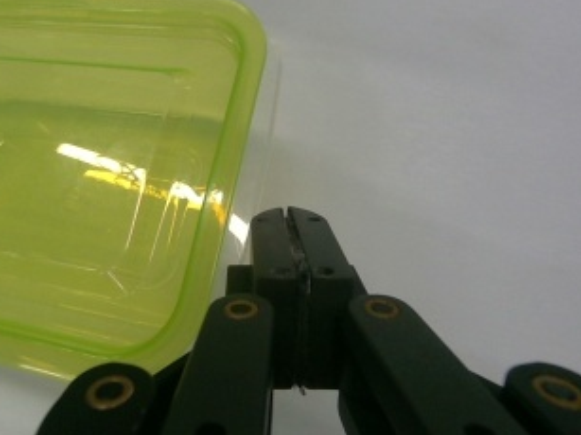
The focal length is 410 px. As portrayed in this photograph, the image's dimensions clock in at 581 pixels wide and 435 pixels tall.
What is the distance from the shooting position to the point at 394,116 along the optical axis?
0.537ft

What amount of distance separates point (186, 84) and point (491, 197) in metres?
0.126

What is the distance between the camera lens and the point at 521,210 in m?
0.149

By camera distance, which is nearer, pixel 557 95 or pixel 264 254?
pixel 264 254

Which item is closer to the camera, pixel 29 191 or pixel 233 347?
pixel 233 347

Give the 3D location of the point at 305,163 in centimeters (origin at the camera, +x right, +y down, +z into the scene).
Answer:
(0.5, -2.1, 15.9)

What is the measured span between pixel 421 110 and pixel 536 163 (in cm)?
4.4

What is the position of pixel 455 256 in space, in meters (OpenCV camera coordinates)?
(0.055, 0.013, 0.144)

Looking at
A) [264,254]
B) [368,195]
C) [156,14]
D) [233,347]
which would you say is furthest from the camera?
[156,14]

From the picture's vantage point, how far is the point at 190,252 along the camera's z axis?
0.451 ft

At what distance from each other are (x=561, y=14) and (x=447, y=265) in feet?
0.380

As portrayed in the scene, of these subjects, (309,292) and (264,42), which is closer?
(309,292)

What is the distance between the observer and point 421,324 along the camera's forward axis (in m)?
0.069

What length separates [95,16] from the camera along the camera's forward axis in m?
0.189

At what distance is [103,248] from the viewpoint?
14.9 centimetres

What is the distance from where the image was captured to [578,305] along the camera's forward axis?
5.41 inches

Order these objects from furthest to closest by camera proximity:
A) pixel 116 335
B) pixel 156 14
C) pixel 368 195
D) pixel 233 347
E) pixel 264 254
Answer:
1. pixel 156 14
2. pixel 368 195
3. pixel 116 335
4. pixel 264 254
5. pixel 233 347

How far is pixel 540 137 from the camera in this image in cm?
15.8

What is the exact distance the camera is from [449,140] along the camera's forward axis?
0.522ft

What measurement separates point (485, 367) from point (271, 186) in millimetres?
91

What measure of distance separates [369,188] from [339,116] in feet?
0.107

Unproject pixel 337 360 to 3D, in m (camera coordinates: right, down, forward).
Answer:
(0.009, 0.026, 0.077)

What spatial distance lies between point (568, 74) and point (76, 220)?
0.197 metres
